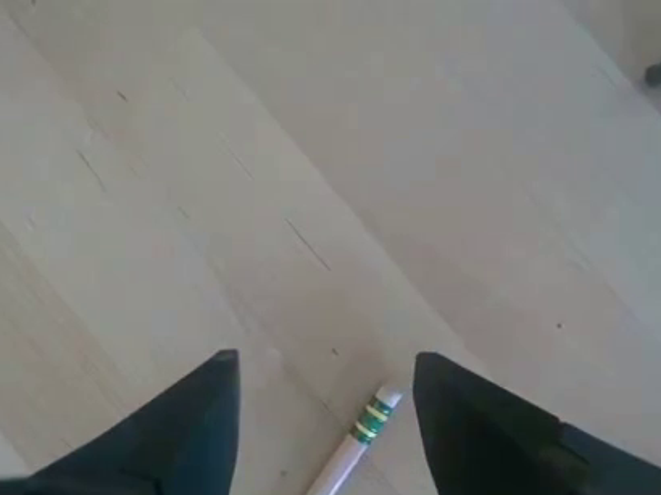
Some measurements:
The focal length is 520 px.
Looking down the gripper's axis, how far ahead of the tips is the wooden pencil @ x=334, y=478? 3.9 centimeters
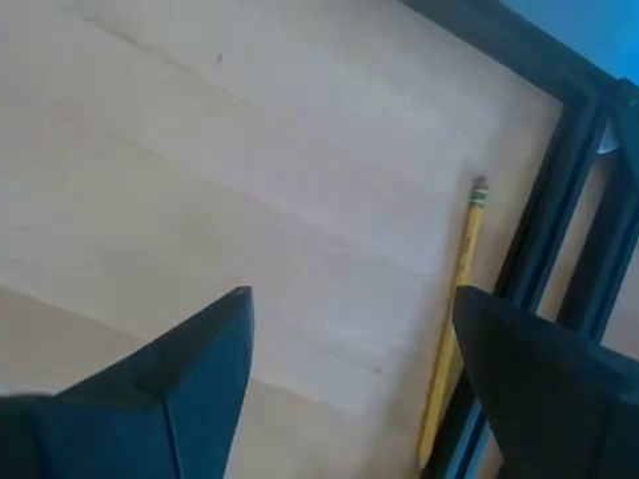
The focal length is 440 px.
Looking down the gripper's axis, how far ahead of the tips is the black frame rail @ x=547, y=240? 16.0 centimeters
